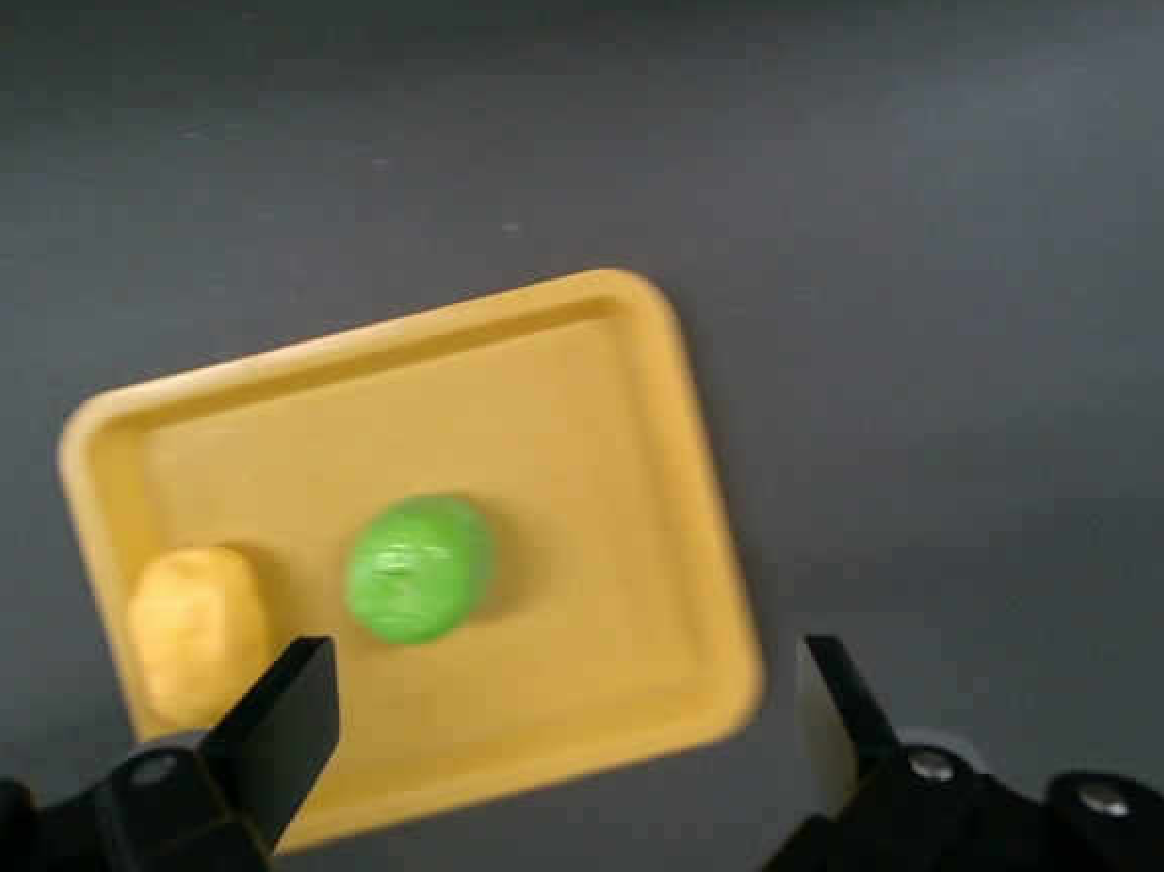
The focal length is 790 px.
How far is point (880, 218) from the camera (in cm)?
44.6
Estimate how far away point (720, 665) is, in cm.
43.3
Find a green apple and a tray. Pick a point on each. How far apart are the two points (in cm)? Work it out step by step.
Green apple: pixel (421, 572), depth: about 37.0 cm
Tray: pixel (539, 403), depth: about 44.1 cm
Offset across the image: about 9.3 cm
Depth offset = 44.1 - 37.0 = 7.1 cm
Distance = sqrt(offset across the image^2 + depth offset^2) = sqrt(9.3^2 + 7.1^2) = 11.7 cm
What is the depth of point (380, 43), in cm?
43.1
